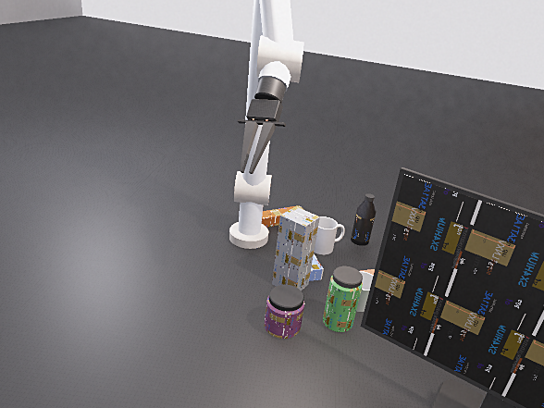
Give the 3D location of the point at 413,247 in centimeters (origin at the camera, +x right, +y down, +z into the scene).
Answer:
(26.4, 8.2, 78.7)

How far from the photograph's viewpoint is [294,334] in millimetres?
1014

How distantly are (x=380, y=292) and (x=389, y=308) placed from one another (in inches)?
1.46

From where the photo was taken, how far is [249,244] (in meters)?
1.324

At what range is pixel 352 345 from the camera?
1.011 meters

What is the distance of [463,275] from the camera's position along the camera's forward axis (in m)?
0.744

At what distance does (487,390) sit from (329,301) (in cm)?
38.0

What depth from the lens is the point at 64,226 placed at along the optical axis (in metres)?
1.357

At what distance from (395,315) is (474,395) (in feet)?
0.863

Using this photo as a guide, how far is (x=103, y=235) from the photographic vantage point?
133.2 centimetres

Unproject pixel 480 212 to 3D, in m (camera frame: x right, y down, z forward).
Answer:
(0.348, 0.014, 0.690)

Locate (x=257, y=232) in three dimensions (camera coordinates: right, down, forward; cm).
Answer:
(-4.2, 8.9, 134.7)

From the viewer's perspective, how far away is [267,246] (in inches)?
53.45

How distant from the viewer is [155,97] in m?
2.697

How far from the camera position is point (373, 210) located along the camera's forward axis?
136.3 centimetres
